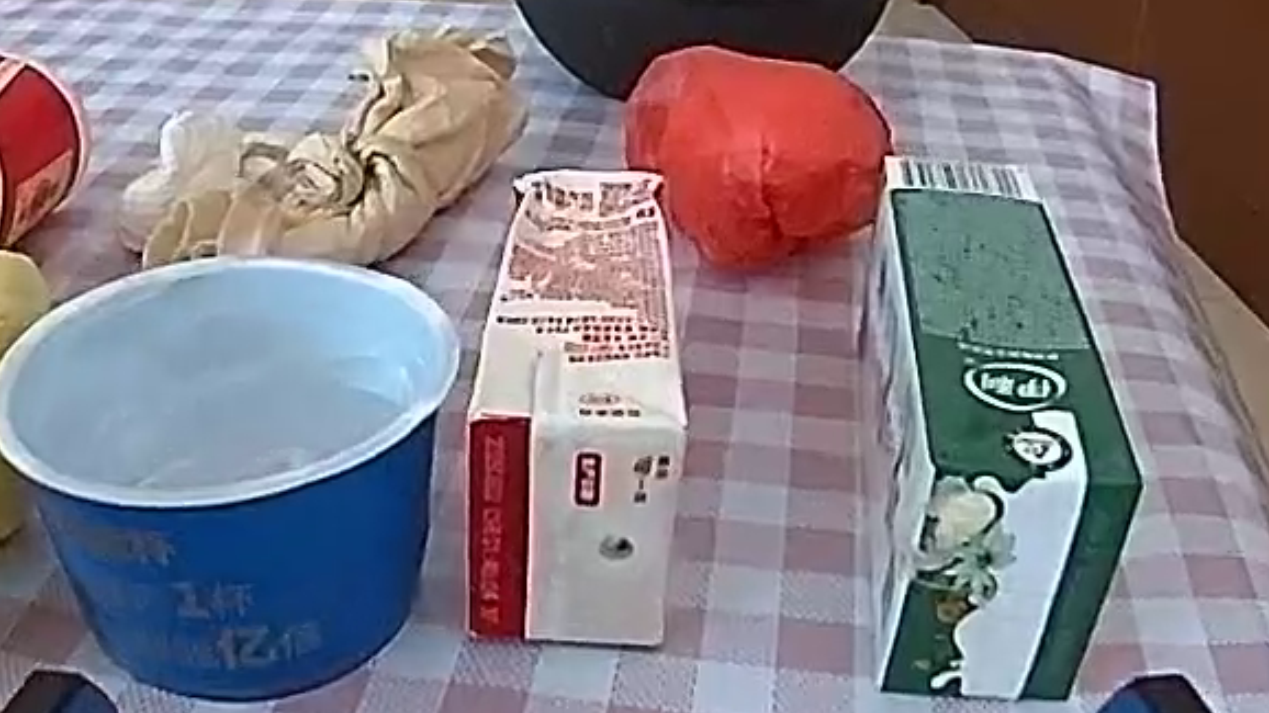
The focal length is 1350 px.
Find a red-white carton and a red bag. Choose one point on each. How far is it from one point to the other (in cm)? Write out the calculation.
Red-white carton: pixel (578, 431), depth ~ 22.0 cm
Red bag: pixel (758, 156), depth ~ 34.0 cm
Gap in the image plane ~ 7.4 cm
Depth gap = 34.0 - 22.0 = 12.0 cm
Distance = sqrt(gap in the image plane**2 + depth gap**2) = sqrt(7.4**2 + 12.0**2) = 14.1 cm
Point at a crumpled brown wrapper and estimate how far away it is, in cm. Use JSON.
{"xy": [369, 156], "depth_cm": 36.8}
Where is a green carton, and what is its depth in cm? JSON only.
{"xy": [995, 442], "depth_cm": 21.5}
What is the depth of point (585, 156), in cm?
44.8
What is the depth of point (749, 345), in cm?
34.3
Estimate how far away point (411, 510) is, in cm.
23.0
